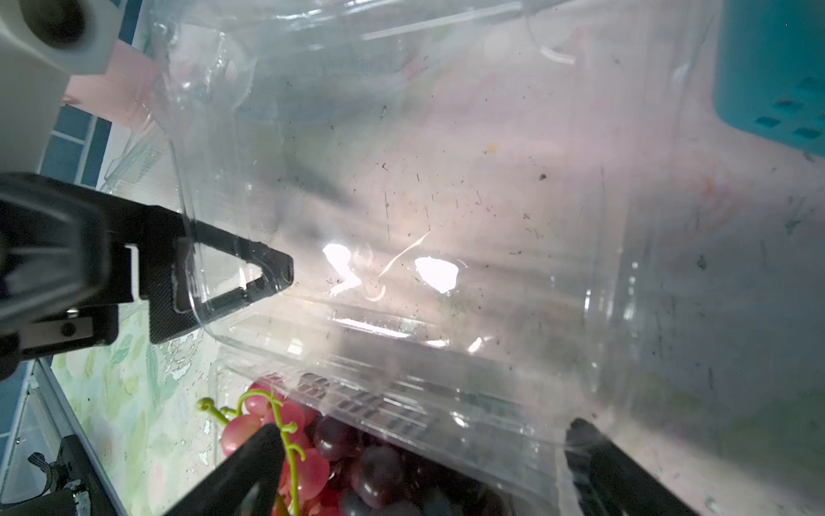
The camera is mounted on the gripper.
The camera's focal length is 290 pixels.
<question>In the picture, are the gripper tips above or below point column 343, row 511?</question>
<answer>above</answer>
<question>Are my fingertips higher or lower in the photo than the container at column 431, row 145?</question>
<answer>lower</answer>
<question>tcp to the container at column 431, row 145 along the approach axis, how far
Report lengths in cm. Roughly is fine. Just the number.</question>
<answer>13</answer>
